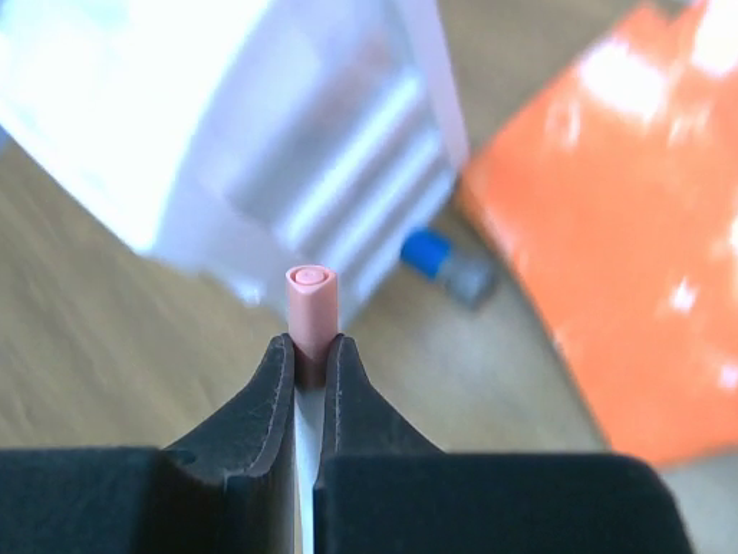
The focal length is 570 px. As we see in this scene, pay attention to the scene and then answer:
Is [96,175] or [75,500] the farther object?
[96,175]

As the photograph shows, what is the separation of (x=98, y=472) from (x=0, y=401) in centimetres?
57.0

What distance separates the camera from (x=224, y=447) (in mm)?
78

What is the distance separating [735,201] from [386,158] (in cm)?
20.9

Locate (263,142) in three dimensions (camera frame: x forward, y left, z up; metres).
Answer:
(0.230, 0.044, 0.055)

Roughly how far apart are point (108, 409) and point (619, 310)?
39.8 centimetres

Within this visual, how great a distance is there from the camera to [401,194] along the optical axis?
35.7cm

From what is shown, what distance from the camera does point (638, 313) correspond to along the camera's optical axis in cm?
34.8

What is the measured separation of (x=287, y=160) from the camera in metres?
0.253

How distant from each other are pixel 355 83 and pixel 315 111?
2.7 cm

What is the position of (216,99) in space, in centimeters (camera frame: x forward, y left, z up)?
(19.1, 5.3, 6.1)

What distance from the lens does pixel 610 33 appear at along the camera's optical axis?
1.257 ft

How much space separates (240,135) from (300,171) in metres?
0.058

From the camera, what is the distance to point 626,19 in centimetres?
38.3

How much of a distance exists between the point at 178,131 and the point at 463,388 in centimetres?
27.0

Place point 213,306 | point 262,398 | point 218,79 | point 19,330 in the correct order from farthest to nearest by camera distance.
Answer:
point 19,330
point 213,306
point 218,79
point 262,398

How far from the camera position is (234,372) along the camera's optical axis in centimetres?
43.8

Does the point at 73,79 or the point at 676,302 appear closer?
the point at 73,79

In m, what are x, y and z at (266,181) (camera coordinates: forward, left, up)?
(0.250, 0.046, 0.043)

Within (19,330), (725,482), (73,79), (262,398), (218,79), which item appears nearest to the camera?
(262,398)

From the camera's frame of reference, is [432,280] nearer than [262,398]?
No

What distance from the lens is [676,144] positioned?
1.172ft

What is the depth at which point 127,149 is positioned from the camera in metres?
0.241
